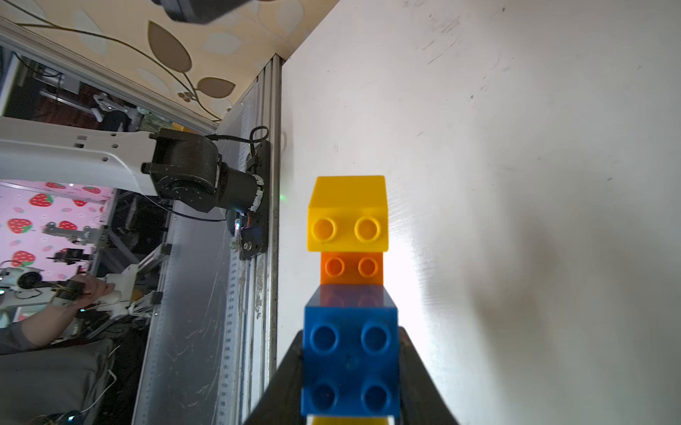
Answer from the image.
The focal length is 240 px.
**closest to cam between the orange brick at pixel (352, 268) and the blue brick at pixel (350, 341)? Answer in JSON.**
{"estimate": "blue brick"}

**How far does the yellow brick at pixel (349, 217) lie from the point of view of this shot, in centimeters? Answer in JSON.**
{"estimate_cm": 9.5}

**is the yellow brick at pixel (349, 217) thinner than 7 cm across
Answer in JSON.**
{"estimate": true}

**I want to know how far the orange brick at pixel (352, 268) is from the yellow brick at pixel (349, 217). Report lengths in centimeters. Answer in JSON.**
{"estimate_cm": 2.3}

